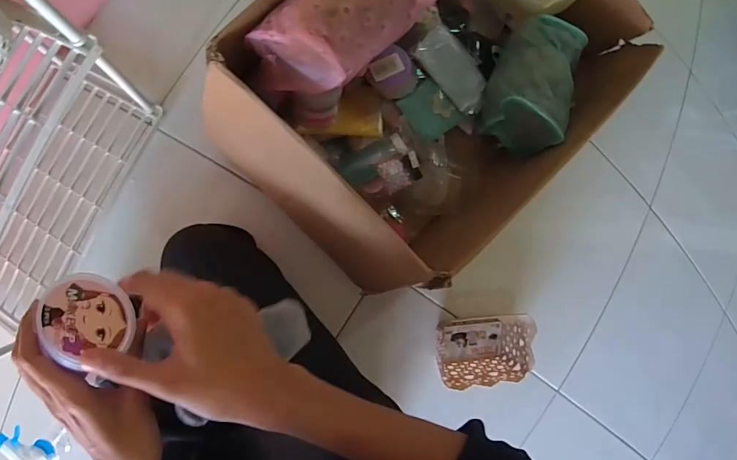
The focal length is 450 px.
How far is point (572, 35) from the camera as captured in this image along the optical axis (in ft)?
1.810

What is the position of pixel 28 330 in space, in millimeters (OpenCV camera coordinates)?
(-200, 54, 205)

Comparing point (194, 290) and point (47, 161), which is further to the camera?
point (47, 161)

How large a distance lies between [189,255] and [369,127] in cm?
28.0

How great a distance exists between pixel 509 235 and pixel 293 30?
46.6cm

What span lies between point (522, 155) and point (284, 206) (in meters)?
0.329

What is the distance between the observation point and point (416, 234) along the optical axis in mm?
635

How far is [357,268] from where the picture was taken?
0.524 m

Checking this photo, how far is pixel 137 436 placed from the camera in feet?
0.753

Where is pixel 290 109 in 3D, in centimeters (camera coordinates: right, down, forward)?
(-9.5, -15.7, 55.9)

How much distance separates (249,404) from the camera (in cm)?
23.5

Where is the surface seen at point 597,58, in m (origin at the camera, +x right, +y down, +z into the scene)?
(0.403, -0.304, 0.664)

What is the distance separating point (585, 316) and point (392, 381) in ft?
1.235

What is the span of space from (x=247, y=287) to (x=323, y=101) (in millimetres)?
240

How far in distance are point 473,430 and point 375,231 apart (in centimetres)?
21.7

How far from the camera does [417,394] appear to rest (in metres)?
0.652

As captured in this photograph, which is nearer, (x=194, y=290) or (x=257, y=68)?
(x=194, y=290)

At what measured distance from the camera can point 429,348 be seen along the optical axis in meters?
0.657

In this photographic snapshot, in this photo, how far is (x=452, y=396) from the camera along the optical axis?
0.668 meters

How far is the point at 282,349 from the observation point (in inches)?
12.83
